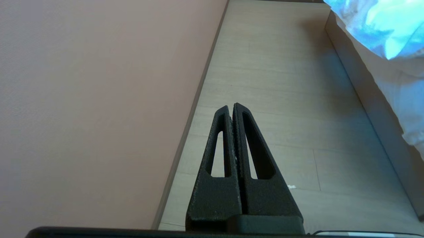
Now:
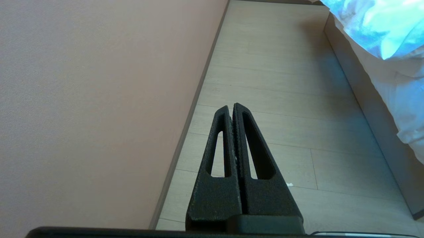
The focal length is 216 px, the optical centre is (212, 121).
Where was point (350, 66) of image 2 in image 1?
[353, 64]
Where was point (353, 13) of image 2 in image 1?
[356, 11]
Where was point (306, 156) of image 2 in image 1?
[309, 157]
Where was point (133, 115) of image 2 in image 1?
[132, 119]
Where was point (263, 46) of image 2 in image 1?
[263, 45]
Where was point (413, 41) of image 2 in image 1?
[419, 40]
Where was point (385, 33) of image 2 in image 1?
[389, 32]
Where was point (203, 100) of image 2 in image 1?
[203, 101]
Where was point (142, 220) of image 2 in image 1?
[144, 223]
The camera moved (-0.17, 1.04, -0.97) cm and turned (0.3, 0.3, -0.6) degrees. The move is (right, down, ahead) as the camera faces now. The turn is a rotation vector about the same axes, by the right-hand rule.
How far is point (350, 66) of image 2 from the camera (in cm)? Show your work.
Same point in image 1: (353, 64)
Lens distortion: small
Without the rotation = (353, 64) rotated by (-0.3, -0.3, 0.6) degrees = (352, 67)
Disparity in x = 352 - 350 = 2 px, too small to triangulate
Depth ~ 122.8 cm
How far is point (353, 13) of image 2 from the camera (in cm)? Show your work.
Same point in image 1: (356, 11)
Lens distortion: small
Without the rotation = (356, 11) rotated by (-0.3, -0.3, 0.6) degrees = (355, 14)
Disparity in x = 355 - 353 = 2 px, too small to triangulate
Depth ~ 79.6 cm
